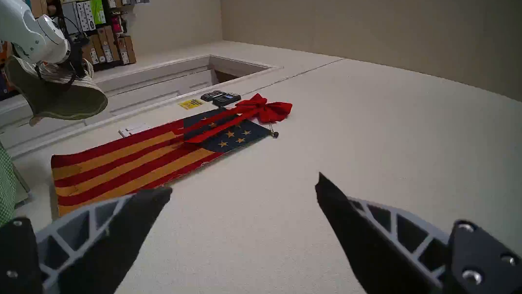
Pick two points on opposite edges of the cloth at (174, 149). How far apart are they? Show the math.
Physical size ~ 72.6 cm
Endpoints: (54, 186), (257, 124)
Size in pixels = sqrt((257 - 54)**2 + (186 - 124)**2) = 212 px
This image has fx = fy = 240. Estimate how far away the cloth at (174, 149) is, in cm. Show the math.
Depth = focal length * physical size / size in pixels = 240 * 72.6 / 212 = 82.2 cm
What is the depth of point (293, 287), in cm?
40.3
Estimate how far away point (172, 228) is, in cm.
53.9
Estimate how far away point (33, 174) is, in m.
0.720
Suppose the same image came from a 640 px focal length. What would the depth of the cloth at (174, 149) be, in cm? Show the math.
Depth = focal length * physical size / size in pixels = 640 * 72.6 / 212 = 219.2 cm
